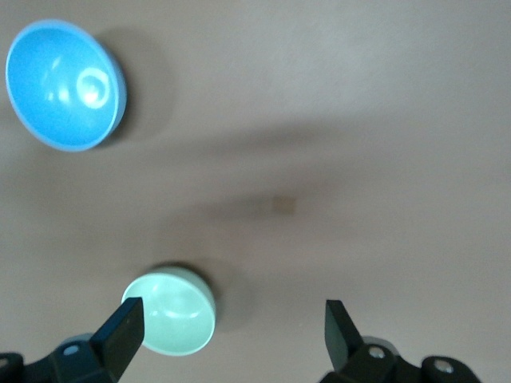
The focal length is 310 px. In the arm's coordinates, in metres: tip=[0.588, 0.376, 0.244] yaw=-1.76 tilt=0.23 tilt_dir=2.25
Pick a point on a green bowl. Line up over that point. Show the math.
Green bowl: pixel (172, 311)
Going straight down, the gripper lands at: (275, 184)
Gap right in the image ≈ -0.149 m
Gap up in the image ≈ -0.195 m
Image right, in the arm's axes = (cos(yaw), sin(yaw)) = (cos(-1.76), sin(-1.76)) = (-0.188, -0.982)
Image up, in the arm's axes = (-sin(yaw), cos(yaw)) = (0.982, -0.188)
Move = gap right * image right + gap up * image up = -0.149 * (-0.188, -0.982) + (-0.195) * (0.982, -0.188) = (-0.163, 0.183) m
Target = tip + move = (0.588, 0.376) + (-0.163, 0.183) = (0.425, 0.559) m
Distance to move = sqrt((-0.163)^2 + 0.183^2) = 0.245 m
Lined up before the move (within 0.02 m)? 0.245 >= 0.02, so no
